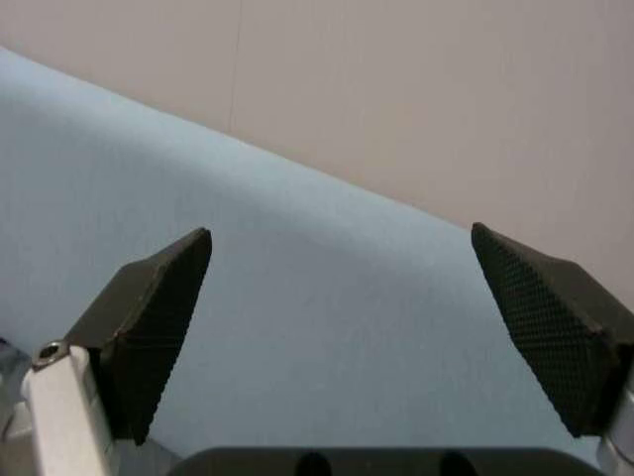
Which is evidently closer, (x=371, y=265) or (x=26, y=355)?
(x=371, y=265)

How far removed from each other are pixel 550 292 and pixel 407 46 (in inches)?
16.79

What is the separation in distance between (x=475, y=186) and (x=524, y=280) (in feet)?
1.313

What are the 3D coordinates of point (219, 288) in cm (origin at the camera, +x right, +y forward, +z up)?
(-13.6, 46.3, -5.1)

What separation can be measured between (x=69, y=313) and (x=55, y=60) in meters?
0.387

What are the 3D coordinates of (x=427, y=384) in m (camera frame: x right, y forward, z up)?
(0.142, 0.400, -0.135)

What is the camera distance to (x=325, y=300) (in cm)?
42.5

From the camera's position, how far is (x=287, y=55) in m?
0.500

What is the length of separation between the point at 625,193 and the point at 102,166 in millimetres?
729

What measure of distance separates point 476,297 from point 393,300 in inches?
3.91

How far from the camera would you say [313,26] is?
1.575ft

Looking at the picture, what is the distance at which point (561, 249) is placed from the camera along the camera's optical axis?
1.417 ft

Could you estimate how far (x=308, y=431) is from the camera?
45.9 centimetres

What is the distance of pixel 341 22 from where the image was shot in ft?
1.531

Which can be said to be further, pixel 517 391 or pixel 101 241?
pixel 101 241

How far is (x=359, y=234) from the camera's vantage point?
0.423 m

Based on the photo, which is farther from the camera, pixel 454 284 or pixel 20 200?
pixel 20 200

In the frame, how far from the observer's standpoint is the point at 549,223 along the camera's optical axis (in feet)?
1.414

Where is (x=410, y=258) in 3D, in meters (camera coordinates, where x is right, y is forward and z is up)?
(0.123, 0.410, -0.017)

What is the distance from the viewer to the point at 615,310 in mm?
76

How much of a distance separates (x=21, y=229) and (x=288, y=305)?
50.1cm
